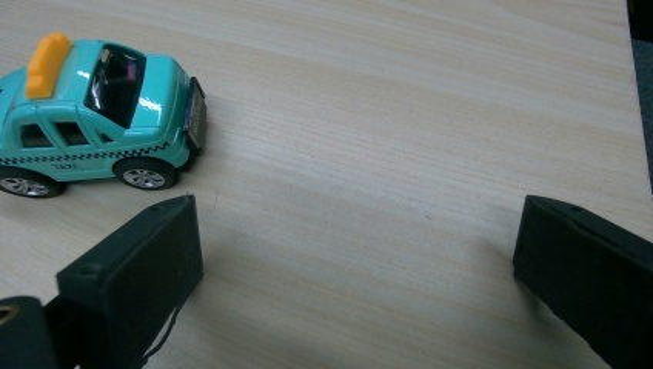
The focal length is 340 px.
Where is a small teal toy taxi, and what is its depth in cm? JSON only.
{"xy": [94, 116], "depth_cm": 8.5}
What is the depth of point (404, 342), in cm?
8.8
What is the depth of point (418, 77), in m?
0.132
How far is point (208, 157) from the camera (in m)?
0.115
